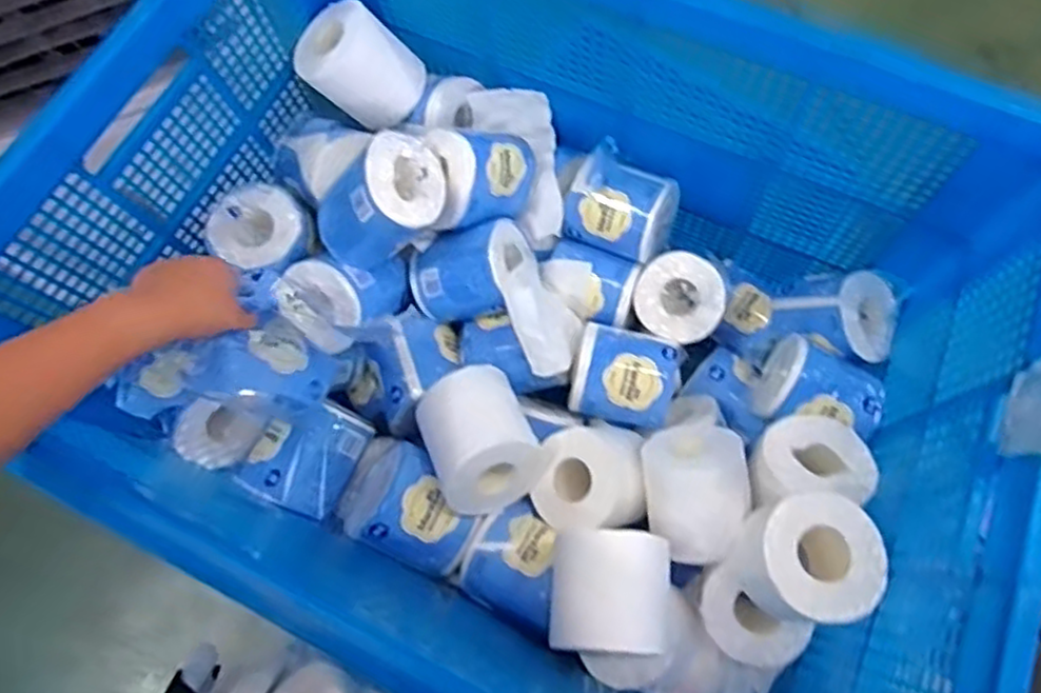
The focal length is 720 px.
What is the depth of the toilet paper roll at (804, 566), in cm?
65.2
